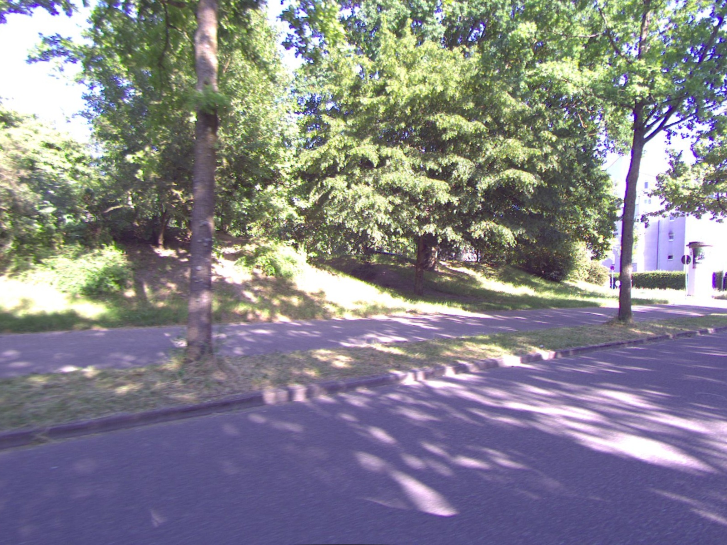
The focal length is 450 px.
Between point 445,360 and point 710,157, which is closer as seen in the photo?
point 445,360

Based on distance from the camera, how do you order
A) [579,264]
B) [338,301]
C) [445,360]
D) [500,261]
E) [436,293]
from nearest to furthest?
[445,360] < [338,301] < [436,293] < [500,261] < [579,264]

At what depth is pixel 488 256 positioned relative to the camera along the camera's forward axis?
31197mm

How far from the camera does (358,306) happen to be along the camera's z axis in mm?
13664

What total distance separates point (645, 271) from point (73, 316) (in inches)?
2596

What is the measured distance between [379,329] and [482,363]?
339cm

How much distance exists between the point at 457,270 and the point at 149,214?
18023 mm

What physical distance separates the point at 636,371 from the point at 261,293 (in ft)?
29.8

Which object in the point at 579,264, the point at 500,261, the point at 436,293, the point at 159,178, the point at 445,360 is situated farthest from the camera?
the point at 579,264

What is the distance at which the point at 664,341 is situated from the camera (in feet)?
36.9

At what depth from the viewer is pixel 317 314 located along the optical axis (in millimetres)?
12536

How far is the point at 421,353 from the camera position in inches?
310

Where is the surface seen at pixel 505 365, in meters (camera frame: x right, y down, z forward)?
(2.44, 1.55, 7.81)

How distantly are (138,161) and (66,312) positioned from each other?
414 cm

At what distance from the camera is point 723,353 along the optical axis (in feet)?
31.4

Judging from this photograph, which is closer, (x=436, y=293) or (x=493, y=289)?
(x=436, y=293)

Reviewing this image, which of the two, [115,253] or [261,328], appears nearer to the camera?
[261,328]

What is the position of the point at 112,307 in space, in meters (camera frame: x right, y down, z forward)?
(-5.88, 0.78, 10.24)

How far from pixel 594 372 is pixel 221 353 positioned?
241 inches

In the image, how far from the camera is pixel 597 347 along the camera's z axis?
401 inches

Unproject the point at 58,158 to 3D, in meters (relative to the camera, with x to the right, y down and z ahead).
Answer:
(-12.16, -4.37, 17.42)

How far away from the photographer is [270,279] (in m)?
13.7

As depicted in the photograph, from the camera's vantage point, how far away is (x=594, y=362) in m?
8.43
